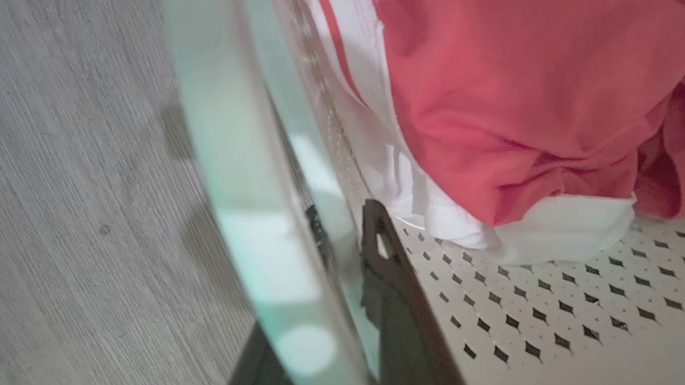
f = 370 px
- Work out how far the spot at (637, 47) is from the camera's viewpoint.
- approx. 12.7 cm
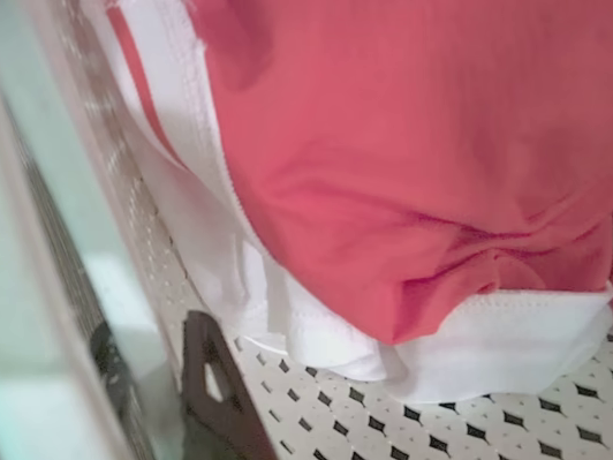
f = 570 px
- Work out how far the spot at (489, 451) is from the camera's viewpoint.
- approx. 17.5 cm
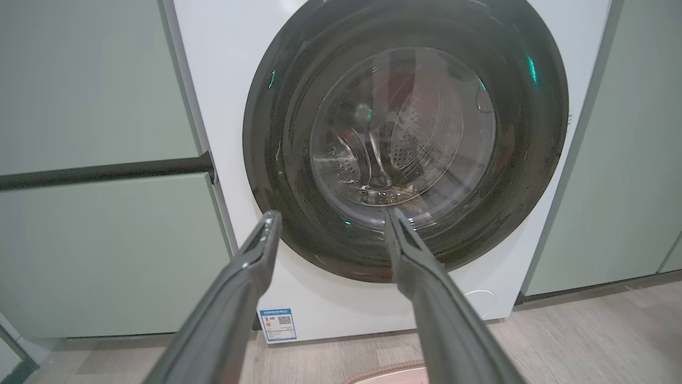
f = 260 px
- Work out how far the spot at (581, 177) is from the camera's viewpoint.
- approx. 49.0 cm
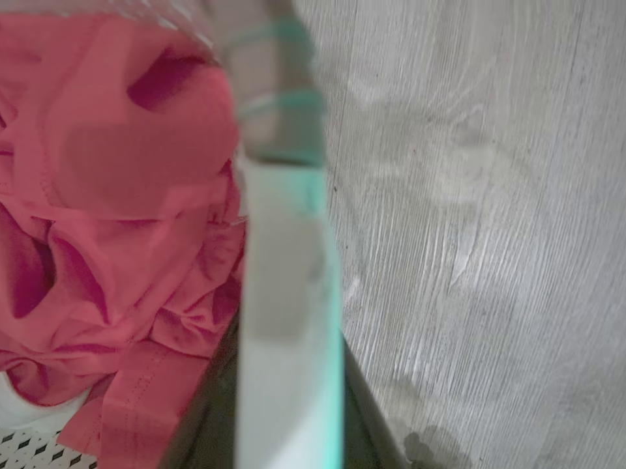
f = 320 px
- Work out how far the spot at (510, 380) is from the camera's viewpoint.
- approx. 33.5 cm
